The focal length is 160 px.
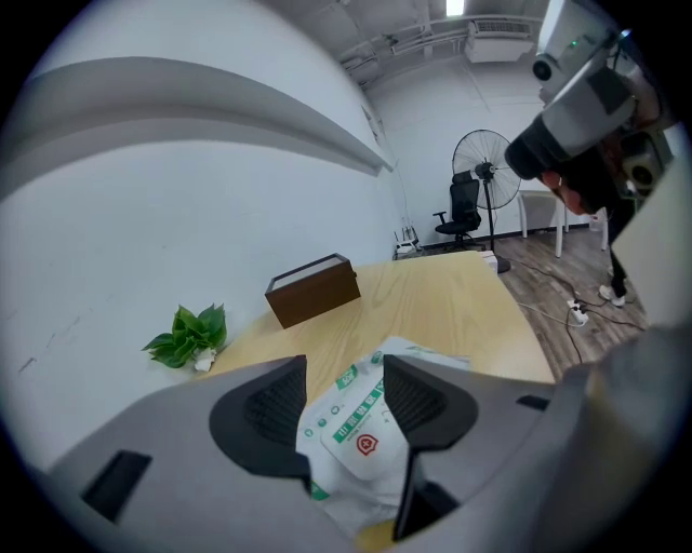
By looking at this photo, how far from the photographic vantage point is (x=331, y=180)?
0.956 metres

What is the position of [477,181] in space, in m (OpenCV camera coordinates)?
(1.744, -1.251, 1.648)

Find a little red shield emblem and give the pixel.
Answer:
[367, 445]

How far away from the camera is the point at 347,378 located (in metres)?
0.170

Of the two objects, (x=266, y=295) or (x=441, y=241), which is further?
(x=441, y=241)

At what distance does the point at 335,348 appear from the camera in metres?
0.264

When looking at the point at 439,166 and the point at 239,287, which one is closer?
the point at 239,287

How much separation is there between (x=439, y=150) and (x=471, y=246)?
1.581m

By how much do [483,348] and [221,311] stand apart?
1.772 feet

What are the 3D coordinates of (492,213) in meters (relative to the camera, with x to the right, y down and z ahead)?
(2.273, -0.973, 1.944)

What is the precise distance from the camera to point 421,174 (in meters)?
2.234

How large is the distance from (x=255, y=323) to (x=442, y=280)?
51.5cm

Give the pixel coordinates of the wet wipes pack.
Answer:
[344,476]

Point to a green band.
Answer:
(351, 426)

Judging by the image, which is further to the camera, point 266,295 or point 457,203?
point 457,203

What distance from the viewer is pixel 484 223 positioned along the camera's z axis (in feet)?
6.589

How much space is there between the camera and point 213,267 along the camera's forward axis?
37.1 cm

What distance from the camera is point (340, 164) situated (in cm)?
108.9

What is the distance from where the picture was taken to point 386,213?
2.036 m

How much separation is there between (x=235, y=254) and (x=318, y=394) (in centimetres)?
43.9
